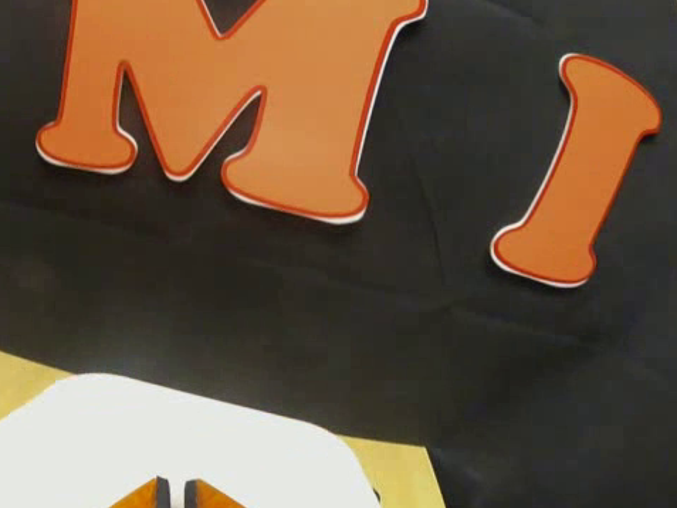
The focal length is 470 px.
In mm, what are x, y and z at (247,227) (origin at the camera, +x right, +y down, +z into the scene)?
(-90, -30, 451)

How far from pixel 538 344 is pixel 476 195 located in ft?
0.782

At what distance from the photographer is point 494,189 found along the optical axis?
0.439 metres

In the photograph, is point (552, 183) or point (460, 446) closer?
point (552, 183)

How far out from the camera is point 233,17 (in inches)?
13.59

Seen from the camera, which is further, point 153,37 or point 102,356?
point 102,356

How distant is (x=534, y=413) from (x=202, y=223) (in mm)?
548

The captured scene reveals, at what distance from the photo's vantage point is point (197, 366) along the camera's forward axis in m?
0.547

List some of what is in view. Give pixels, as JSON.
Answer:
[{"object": "white panel", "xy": [141, 449]}]

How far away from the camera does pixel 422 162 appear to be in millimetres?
425

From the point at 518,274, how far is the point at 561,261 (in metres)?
0.058

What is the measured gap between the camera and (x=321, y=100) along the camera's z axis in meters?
0.389

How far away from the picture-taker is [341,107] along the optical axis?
39.3cm

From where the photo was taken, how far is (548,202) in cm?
44.3

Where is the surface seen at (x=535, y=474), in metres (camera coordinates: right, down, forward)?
(0.377, 0.389, 0.637)

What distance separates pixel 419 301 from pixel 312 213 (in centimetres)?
16.4

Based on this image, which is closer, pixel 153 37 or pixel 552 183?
pixel 153 37

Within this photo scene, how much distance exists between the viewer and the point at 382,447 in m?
0.654
